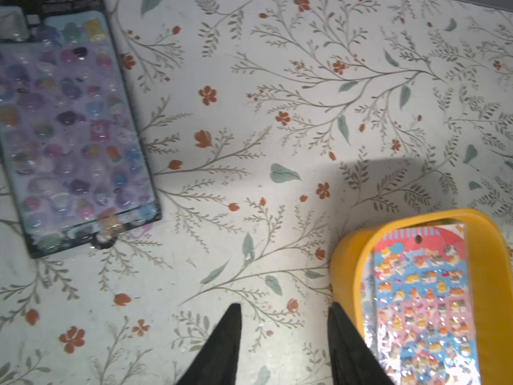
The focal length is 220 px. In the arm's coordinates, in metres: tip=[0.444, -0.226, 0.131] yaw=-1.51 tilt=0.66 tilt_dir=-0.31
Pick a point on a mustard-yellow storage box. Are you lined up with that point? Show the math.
Mustard-yellow storage box: pixel (495, 266)
Spot straight below the gripper: (251, 267)
Error right in the picture: about 0.211 m
Error up in the picture: about 0.000 m
Picture right, in the arm's axes = (cos(yaw), sin(yaw)) = (cos(-1.51), sin(-1.51)) = (0.061, -0.998)
Picture up, in the arm's axes = (-sin(yaw), cos(yaw)) = (0.998, 0.061)
Move = error right * picture right + error up * picture up = 0.211 * (0.061, -0.998) + 0.000 * (0.998, 0.061) = (0.013, -0.211) m
Target = tip + move = (0.444, -0.226) + (0.013, -0.211) = (0.457, -0.437) m
Distance to move = sqrt(0.013^2 + (-0.211)^2) = 0.211 m
Lined up (within 0.02 m)? 0.211 >= 0.02, so no
